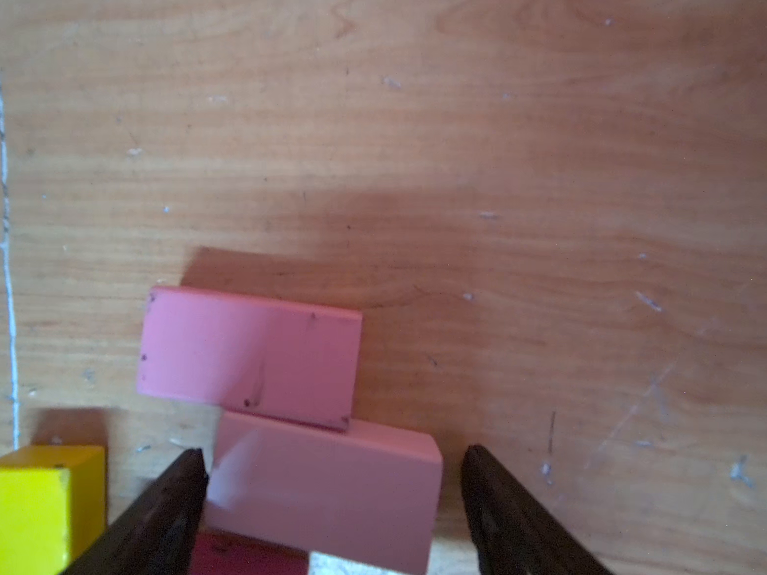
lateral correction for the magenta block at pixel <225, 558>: left
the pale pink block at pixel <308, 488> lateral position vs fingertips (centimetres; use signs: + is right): -0.8
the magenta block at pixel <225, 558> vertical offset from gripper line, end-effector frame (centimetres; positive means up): -2.1
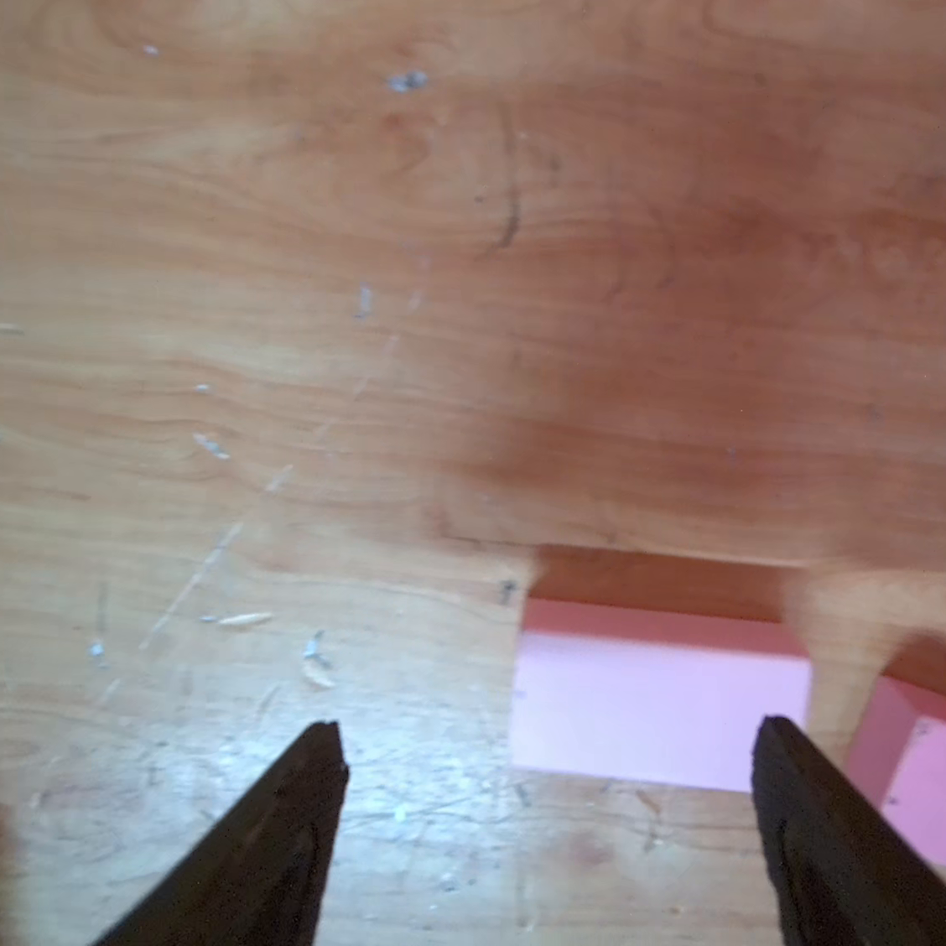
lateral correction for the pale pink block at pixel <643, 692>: right
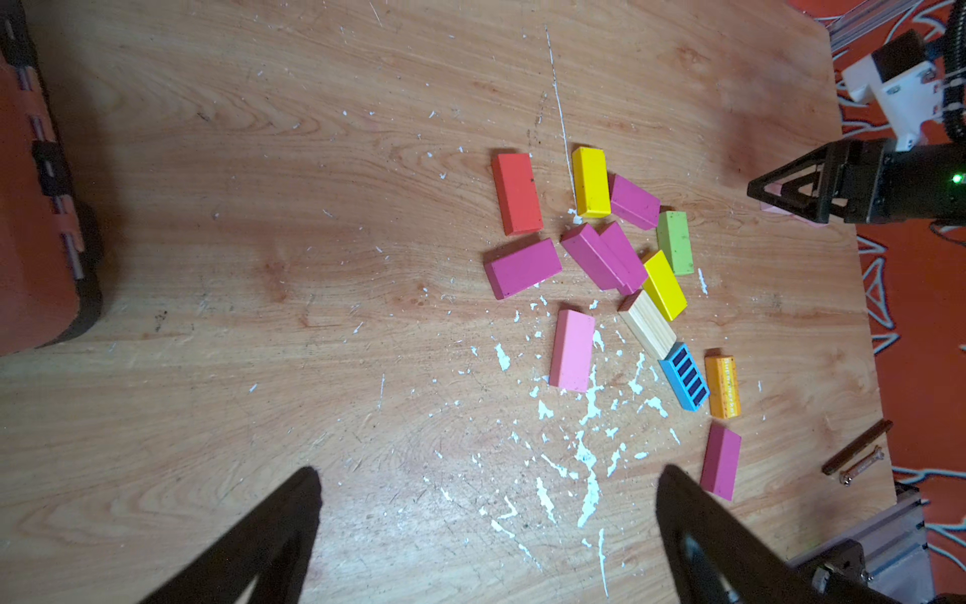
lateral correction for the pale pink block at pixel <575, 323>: right
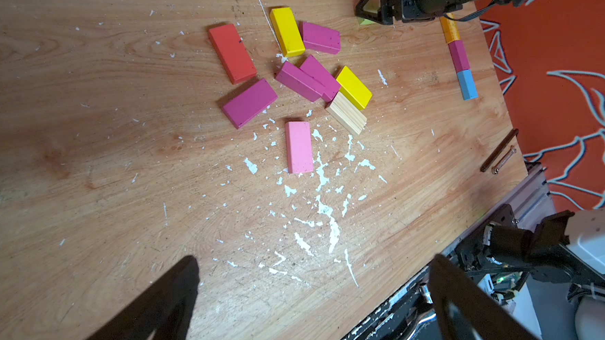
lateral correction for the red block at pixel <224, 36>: left
